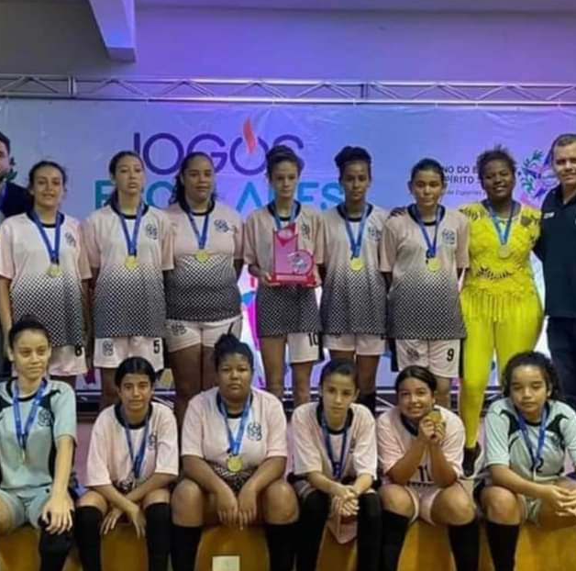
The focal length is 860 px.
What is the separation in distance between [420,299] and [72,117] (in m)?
2.64

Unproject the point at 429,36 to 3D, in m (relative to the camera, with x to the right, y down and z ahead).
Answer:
(0.90, -1.59, 5.49)

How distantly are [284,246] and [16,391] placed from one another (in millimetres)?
1150

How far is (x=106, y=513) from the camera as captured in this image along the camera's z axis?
2872 mm

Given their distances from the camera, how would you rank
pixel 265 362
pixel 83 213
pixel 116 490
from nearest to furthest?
pixel 116 490
pixel 265 362
pixel 83 213

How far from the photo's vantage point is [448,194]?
5264 mm

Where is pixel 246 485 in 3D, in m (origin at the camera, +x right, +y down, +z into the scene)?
(-0.14, 0.67, 2.89)

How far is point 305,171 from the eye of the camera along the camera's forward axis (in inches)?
203

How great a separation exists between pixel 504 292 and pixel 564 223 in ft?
1.15

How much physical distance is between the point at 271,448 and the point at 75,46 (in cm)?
330

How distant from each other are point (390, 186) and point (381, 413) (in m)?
2.40

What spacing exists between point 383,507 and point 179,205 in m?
1.41

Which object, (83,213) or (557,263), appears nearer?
(557,263)

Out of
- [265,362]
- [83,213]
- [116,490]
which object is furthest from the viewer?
[83,213]

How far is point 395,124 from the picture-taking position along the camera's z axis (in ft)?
17.1

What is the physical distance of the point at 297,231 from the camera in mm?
3407

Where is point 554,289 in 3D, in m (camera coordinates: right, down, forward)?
(1.05, 0.02, 3.42)

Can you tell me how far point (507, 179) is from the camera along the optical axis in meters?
3.36

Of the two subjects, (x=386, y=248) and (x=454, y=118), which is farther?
(x=454, y=118)

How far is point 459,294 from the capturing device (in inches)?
135

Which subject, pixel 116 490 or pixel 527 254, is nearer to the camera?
pixel 116 490

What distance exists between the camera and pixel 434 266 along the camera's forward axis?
11.1 feet

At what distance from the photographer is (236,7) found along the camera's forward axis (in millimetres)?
5296
